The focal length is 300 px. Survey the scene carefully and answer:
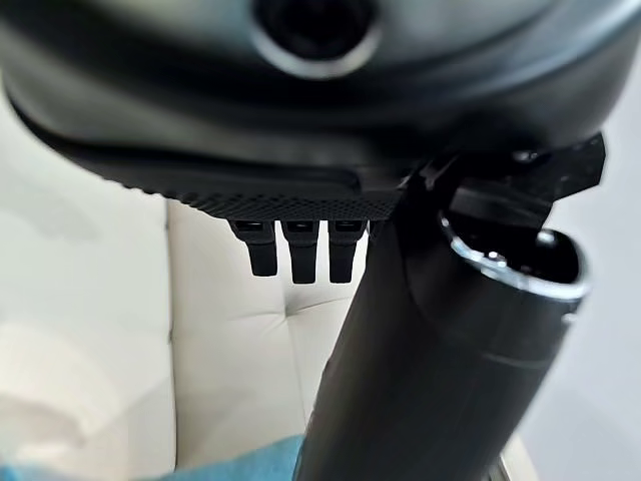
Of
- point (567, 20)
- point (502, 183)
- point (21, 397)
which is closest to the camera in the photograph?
point (567, 20)

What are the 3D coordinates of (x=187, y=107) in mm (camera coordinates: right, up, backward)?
(-25, 25, -52)

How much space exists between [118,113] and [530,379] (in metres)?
0.100

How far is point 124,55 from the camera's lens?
1.80 inches

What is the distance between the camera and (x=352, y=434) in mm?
89

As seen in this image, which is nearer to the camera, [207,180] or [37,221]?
[207,180]

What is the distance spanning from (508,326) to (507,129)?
0.037m

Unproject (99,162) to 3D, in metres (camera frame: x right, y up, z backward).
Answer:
(-0.049, 0.019, -0.063)

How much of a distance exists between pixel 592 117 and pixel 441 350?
0.054m

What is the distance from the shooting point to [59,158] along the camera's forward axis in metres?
0.369

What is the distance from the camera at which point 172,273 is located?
1.820 ft

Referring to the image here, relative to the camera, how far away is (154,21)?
4.2 centimetres

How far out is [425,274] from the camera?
0.066 metres

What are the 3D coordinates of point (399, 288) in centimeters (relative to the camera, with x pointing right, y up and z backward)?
(1.5, -0.9, -7.3)

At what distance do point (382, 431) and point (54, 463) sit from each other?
0.363 meters

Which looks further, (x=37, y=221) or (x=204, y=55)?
(x=37, y=221)

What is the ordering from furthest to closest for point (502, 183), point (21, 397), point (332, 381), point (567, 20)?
point (21, 397) > point (332, 381) > point (502, 183) > point (567, 20)

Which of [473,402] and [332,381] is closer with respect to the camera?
[473,402]

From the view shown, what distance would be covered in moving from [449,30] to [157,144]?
0.054 metres

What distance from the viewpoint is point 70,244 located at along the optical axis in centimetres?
35.6

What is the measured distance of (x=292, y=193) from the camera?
3.02 inches

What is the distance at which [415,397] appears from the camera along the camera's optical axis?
74mm
